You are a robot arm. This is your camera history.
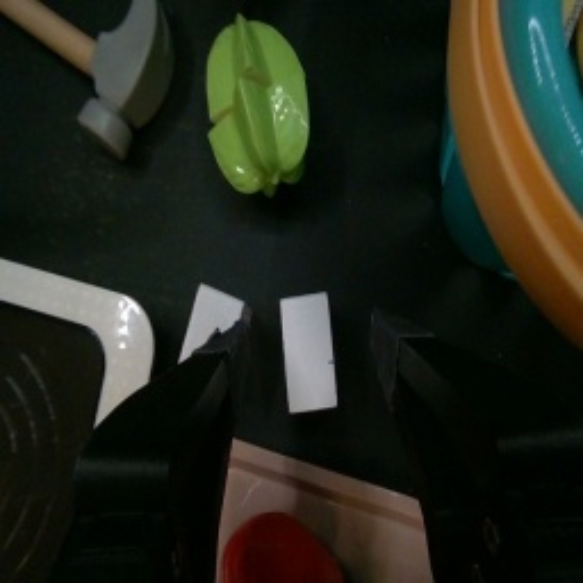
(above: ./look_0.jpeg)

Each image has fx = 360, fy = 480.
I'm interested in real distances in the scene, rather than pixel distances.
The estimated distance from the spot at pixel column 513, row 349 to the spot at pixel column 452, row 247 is 4.5 centimetres.
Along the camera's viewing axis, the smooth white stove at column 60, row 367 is 15.7 centimetres out.
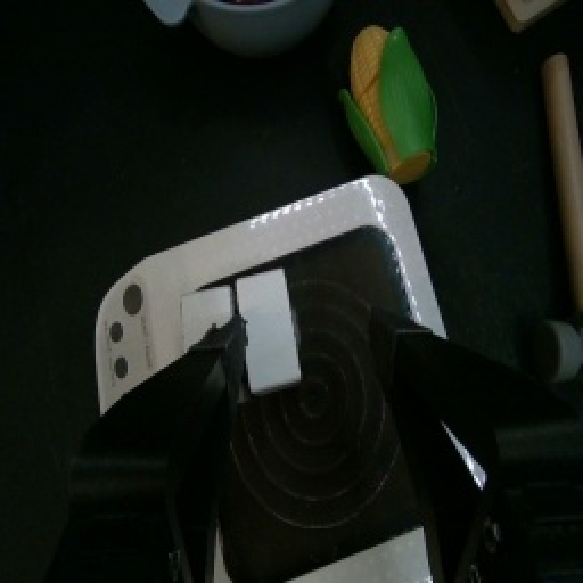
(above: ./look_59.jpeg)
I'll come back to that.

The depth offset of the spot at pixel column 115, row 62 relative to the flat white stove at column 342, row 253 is 4.9 centimetres.
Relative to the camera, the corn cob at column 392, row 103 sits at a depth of 18.8 centimetres.
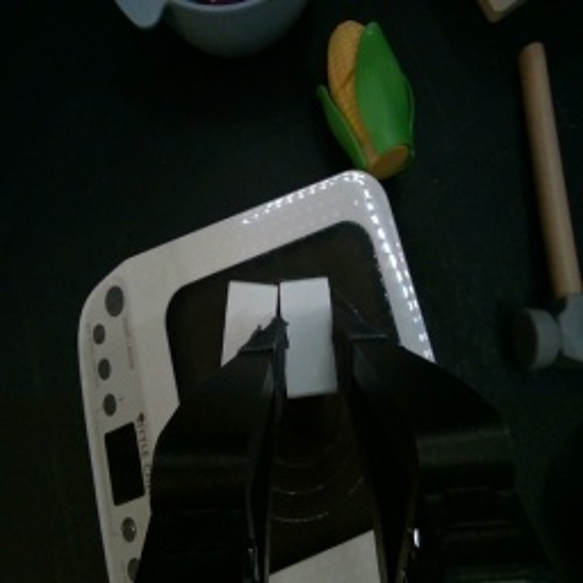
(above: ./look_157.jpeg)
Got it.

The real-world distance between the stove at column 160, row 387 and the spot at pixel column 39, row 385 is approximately 7.9 centimetres.
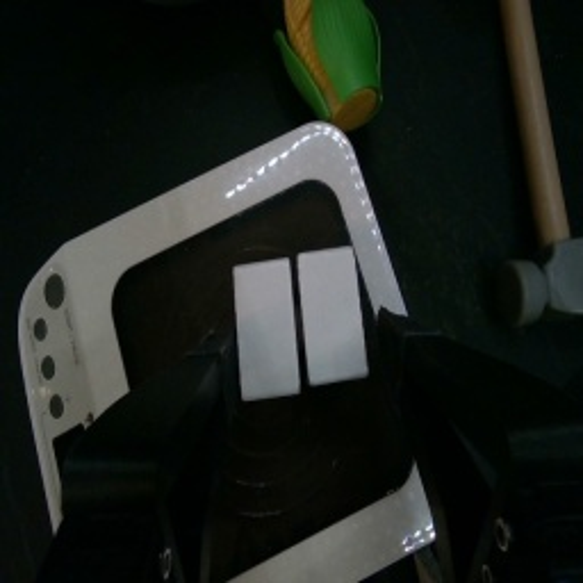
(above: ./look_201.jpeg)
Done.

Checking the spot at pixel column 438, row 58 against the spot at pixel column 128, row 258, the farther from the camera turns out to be the spot at pixel column 438, row 58.
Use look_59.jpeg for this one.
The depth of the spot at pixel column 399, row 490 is 16.7 centimetres.
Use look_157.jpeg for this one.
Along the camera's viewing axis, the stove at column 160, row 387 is 17.7 centimetres out.
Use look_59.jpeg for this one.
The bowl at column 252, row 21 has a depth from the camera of 18.6 centimetres.
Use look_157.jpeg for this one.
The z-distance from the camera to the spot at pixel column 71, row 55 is 23.9 centimetres.
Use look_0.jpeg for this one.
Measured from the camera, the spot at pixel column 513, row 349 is 16.3 centimetres away.
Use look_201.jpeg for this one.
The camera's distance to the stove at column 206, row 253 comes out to 16.8 centimetres.
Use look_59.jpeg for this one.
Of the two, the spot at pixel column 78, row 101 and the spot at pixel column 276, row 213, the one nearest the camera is the spot at pixel column 276, row 213.
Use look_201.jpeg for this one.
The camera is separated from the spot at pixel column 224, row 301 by 16.7 centimetres.
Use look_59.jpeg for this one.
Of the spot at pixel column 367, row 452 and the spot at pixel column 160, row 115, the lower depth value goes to the spot at pixel column 367, row 452.
